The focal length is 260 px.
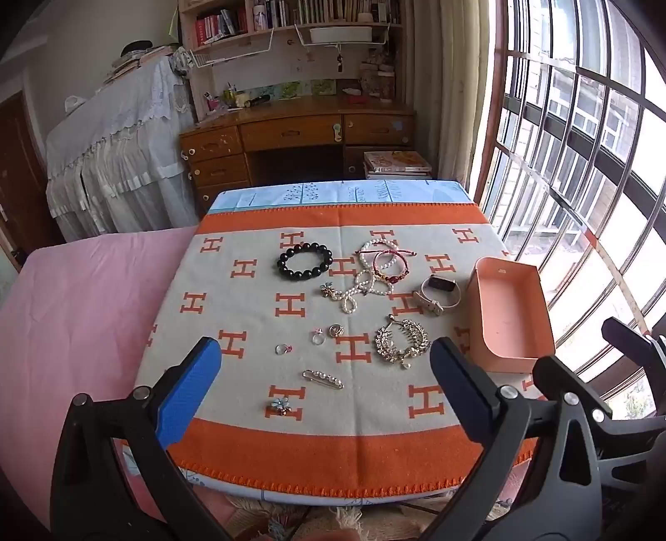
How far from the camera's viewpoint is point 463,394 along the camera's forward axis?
7.6 cm

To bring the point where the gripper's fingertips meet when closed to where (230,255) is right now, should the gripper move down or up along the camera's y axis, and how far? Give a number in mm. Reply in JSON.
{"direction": "up", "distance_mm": 46}

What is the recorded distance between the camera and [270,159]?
1266 mm

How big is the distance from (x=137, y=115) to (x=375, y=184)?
4.497 feet

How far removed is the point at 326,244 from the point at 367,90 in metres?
1.285

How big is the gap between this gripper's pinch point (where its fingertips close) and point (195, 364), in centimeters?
6.9

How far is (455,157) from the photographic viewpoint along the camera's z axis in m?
0.733

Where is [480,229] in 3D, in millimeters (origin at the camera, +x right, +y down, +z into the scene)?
(335, -69, 478)

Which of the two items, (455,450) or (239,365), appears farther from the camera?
(239,365)

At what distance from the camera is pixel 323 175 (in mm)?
1335

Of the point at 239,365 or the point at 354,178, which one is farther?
the point at 354,178

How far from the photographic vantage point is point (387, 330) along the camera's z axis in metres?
0.342

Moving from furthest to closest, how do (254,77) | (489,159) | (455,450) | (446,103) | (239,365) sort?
(254,77) > (489,159) > (446,103) > (239,365) > (455,450)

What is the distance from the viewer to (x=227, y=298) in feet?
1.311

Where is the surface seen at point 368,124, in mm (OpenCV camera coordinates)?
(195, -635, 1061)

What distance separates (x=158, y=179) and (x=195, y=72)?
67.3 cm

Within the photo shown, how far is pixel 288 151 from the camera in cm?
123.7

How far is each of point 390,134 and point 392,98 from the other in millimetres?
279

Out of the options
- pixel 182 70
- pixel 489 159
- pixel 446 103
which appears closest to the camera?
pixel 446 103

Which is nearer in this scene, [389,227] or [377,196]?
[389,227]

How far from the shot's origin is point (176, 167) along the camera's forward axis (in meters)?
1.185

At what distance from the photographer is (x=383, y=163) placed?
942mm

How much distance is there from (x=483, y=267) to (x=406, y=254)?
5.55 inches

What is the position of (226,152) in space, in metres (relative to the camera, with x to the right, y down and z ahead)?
(-0.512, -0.553, 1.155)

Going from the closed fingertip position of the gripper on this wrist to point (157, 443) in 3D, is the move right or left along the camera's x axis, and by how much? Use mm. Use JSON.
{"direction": "left", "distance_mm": 46}

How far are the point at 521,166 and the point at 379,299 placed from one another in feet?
2.492

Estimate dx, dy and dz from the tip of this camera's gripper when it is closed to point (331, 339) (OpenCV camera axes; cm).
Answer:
(0.7, 7.3, 20.8)
